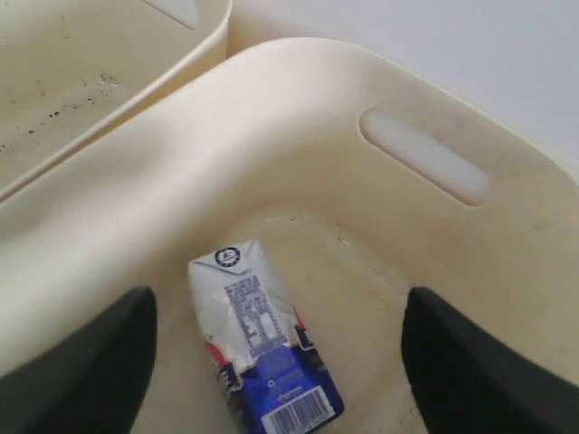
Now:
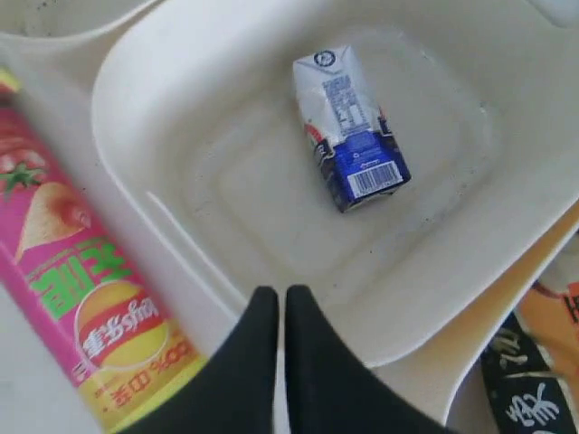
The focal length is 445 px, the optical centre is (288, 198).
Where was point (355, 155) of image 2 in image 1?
[269, 383]
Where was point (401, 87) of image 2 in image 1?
[321, 274]
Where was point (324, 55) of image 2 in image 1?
[226, 253]
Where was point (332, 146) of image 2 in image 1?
[239, 374]
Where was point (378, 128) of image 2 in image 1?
[296, 341]
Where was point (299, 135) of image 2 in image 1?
[200, 350]
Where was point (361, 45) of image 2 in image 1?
[271, 232]
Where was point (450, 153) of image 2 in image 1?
[390, 350]
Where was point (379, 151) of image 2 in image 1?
[300, 374]
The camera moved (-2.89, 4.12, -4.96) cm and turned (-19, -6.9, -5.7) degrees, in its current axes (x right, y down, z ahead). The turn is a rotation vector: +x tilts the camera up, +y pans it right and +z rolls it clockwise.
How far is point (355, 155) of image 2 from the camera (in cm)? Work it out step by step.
In image 1: (269, 383)
Lens distortion: small
With the camera's turn undone = (269, 383) rotated by (19, 6.9, 5.7) degrees = (313, 226)
Parallax in y = 226 - 155 = 71 px
Pixels from centre = 226 - 198 = 28 px
Depth = (focal length × move down - pixels from centre × move ahead) / parallax = (445 × 4.12 - 28 × (-4.96)) / 71 = (1833.4 - (-138.88)) / 71 = 1972.28 / 71 = 27.8 cm
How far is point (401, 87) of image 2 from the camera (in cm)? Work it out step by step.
In image 1: (321, 274)
Lens distortion: small
With the camera's turn undone = (321, 274) rotated by (19, 6.9, 5.7) degrees = (375, 131)
Parallax in y = 131 - 87 = 44 px
Pixels from centre = 131 - 198 = -67 px
Depth = (focal length × move down - pixels from centre × move ahead) / parallax = (445 × 4.12 - (-67) × (-4.96)) / 44 = (1833.4 - 332.32) / 44 = 1501.08 / 44 = 34.1 cm
